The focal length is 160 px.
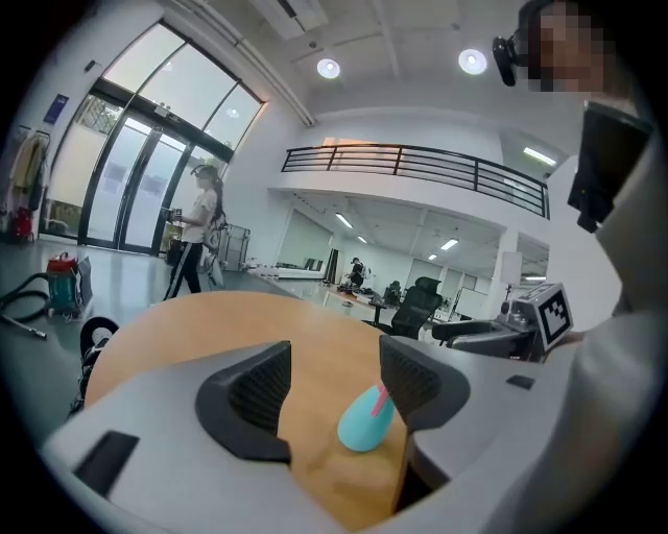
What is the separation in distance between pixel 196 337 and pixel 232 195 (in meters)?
3.72

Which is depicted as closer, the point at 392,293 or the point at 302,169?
the point at 302,169

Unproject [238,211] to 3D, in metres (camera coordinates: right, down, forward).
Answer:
(-2.217, -1.229, 3.213)

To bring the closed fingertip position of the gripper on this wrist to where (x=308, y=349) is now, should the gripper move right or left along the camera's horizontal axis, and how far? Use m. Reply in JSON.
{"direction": "left", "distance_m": 0.086}

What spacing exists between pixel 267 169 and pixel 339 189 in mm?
2122

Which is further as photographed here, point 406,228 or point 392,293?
point 392,293

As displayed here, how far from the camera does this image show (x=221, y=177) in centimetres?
277.4

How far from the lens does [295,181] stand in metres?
3.27

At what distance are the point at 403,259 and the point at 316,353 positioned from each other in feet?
20.65

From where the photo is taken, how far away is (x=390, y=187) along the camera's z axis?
7.957 ft

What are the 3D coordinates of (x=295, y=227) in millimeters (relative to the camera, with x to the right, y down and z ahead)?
(-1325, -1248, 5220)

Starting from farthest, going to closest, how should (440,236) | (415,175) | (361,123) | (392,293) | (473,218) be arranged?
(392,293) → (440,236) → (361,123) → (415,175) → (473,218)

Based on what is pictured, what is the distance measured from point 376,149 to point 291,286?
167.28 inches

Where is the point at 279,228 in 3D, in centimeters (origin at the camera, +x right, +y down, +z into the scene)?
(-163.4, -104.6, 444.2)

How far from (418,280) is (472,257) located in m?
4.03

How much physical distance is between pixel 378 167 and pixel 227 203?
3.25 meters

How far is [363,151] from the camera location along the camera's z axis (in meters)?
2.86

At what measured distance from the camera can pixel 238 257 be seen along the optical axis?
345.1 cm

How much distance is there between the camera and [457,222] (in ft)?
8.77

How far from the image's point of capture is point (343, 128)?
3.18 m

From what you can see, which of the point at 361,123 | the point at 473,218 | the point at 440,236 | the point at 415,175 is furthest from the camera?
the point at 440,236

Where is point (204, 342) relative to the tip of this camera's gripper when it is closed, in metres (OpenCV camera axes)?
(-0.316, 0.132, 0.177)

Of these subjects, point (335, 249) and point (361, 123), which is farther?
point (335, 249)

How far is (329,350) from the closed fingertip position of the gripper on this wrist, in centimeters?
41.3

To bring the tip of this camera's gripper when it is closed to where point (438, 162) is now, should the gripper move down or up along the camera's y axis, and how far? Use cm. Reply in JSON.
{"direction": "up", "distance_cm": 192.6}

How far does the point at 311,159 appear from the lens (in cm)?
336.0

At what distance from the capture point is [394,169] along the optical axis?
8.438 ft
